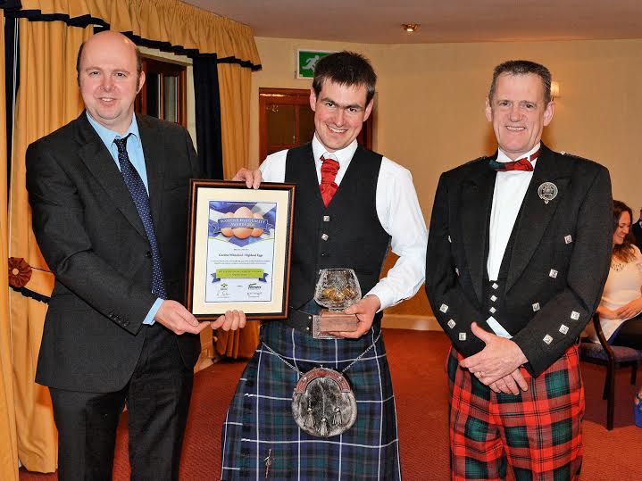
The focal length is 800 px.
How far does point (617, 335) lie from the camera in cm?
530

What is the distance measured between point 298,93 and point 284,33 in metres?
0.58

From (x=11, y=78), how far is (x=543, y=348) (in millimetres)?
3003

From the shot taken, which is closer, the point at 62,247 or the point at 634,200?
the point at 62,247

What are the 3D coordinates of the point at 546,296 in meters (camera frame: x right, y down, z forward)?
(0.68, 0.17, 2.42)

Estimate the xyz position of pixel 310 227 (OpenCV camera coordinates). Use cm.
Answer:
(-3, -4, 258)

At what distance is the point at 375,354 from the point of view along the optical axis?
8.72 feet

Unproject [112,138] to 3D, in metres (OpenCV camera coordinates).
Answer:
(-0.65, -0.32, 2.46)

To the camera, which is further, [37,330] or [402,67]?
[402,67]

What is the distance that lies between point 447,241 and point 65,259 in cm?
119

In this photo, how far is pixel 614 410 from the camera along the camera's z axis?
5.50 metres

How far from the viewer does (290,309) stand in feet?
8.49

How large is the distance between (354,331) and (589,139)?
5.78 metres

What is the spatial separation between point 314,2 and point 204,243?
376cm

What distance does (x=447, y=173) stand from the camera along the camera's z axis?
8.79ft

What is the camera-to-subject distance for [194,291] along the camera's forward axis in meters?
2.45

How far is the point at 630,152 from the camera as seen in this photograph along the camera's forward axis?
294 inches

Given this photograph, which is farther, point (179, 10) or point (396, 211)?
point (179, 10)

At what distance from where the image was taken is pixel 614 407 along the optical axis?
5.49 meters

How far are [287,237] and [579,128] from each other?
576 centimetres

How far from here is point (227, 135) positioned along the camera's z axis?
647cm

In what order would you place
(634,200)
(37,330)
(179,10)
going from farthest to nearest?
(634,200) > (179,10) > (37,330)

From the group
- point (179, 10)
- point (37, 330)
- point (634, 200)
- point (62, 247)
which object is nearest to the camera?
point (62, 247)
